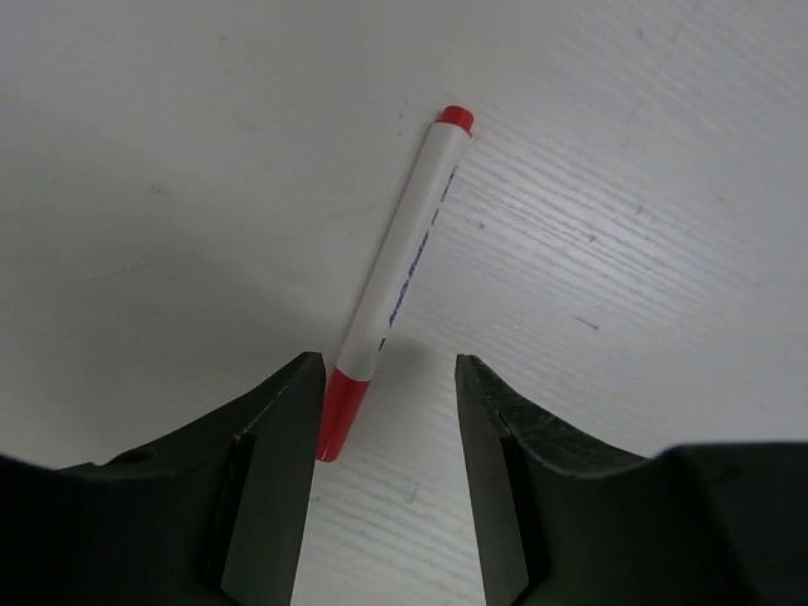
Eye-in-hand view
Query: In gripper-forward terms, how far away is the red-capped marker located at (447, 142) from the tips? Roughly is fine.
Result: 6 cm more.
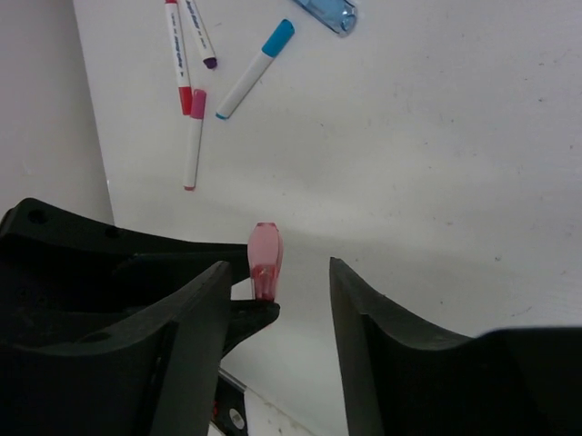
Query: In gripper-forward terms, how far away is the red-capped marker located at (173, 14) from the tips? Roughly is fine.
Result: 33 cm more.
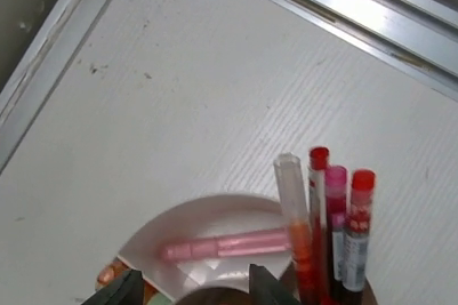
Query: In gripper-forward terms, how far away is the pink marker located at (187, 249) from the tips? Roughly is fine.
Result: 7 cm more.
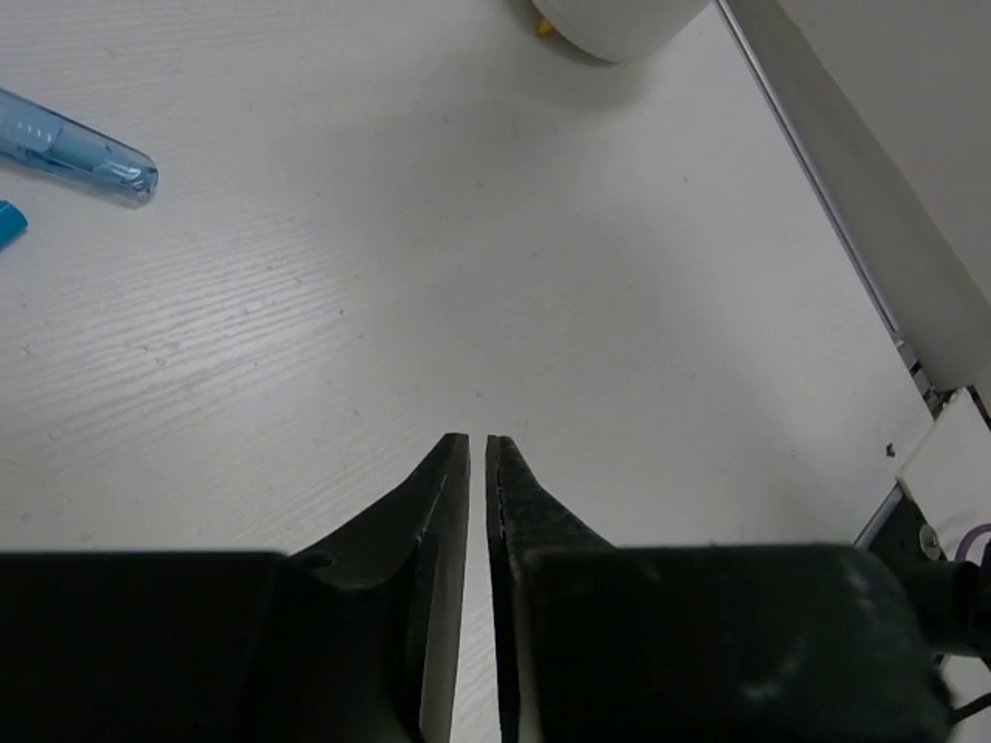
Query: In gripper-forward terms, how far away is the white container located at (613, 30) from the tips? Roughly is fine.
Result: 35 cm more.
